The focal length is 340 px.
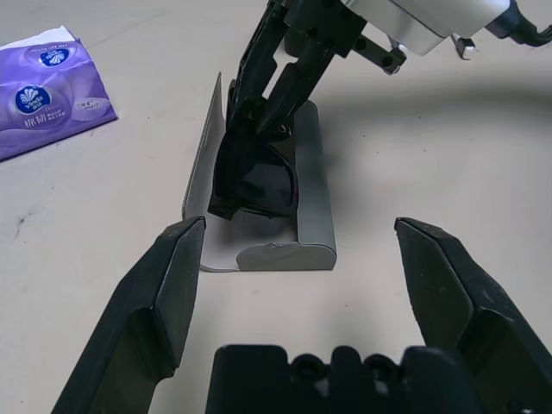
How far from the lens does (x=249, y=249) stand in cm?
19.0

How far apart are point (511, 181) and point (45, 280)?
12.54 inches

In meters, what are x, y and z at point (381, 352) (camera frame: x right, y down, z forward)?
(0.051, 0.070, 0.165)

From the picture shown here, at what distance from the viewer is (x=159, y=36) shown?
480mm

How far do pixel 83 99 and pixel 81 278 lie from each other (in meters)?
0.178

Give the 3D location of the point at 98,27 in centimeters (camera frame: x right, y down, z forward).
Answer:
(-27.7, -28.3, 52.4)

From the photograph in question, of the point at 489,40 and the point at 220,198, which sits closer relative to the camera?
the point at 220,198

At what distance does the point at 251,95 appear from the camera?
0.630 feet

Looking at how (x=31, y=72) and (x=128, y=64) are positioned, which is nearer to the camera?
(x=31, y=72)

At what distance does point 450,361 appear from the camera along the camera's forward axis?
0.059 metres

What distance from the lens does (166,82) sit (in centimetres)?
38.2

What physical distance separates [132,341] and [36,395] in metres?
0.137

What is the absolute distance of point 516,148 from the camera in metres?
0.263

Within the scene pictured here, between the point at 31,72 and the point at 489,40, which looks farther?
the point at 489,40

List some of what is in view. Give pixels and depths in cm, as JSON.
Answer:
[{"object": "open case", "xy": [258, 219], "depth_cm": 20.4}]

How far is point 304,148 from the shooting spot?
0.241 meters

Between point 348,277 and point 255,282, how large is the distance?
0.054m

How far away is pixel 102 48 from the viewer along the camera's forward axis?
463 mm
